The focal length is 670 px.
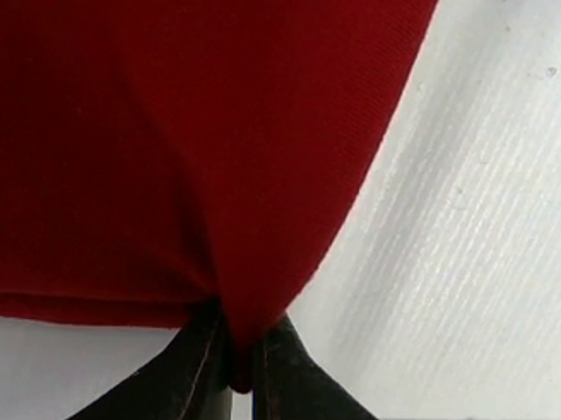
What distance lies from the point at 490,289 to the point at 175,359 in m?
0.10

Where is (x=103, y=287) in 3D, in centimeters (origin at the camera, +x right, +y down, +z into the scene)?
(-3.6, 1.6, 13.4)

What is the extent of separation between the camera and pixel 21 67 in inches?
4.77

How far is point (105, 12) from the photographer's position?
0.401 ft

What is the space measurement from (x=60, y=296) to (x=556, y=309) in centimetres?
13.7

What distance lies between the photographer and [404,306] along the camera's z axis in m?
0.17

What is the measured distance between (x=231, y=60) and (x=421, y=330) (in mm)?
88

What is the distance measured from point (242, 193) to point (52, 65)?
0.04 m

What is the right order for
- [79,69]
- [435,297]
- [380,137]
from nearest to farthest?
[79,69], [380,137], [435,297]

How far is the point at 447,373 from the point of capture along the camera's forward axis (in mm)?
183

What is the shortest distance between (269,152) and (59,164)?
41mm

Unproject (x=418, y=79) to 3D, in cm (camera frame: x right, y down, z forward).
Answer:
(3.1, -2.9, 15.2)

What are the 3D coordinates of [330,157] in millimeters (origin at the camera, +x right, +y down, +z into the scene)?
(11, -11, 142)

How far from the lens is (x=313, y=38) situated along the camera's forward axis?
134 millimetres

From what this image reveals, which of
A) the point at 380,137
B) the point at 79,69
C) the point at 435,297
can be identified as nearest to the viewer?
the point at 79,69

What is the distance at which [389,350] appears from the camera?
0.17 m

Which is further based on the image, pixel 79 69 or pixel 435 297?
pixel 435 297

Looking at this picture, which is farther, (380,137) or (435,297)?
(435,297)

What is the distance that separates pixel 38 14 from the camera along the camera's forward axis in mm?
119

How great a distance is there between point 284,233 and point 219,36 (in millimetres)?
42

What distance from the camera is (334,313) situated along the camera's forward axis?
163 millimetres

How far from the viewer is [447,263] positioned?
0.562 feet

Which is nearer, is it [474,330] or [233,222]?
[233,222]
